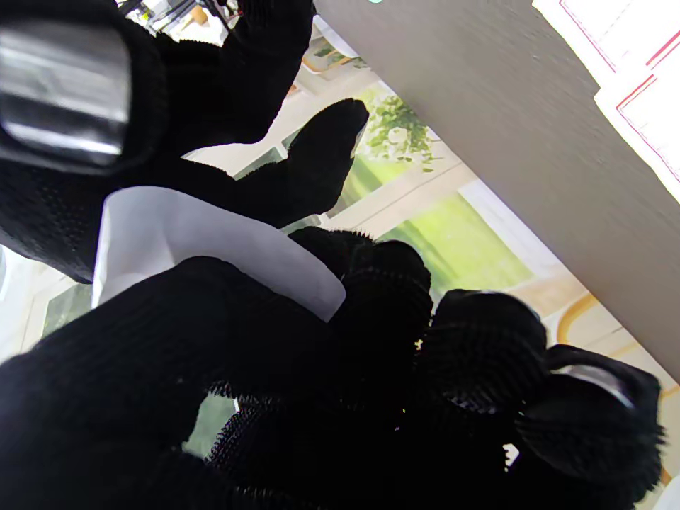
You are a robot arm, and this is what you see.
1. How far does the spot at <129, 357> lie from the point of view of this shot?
~2.3 in.
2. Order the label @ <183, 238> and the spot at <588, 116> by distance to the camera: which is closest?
The label @ <183, 238>.
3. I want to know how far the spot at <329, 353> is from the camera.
~3.5 in.
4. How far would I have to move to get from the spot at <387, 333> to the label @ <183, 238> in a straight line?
~2.2 in.
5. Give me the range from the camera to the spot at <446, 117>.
~21.0 in.
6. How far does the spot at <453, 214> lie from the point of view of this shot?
~20.7 in.
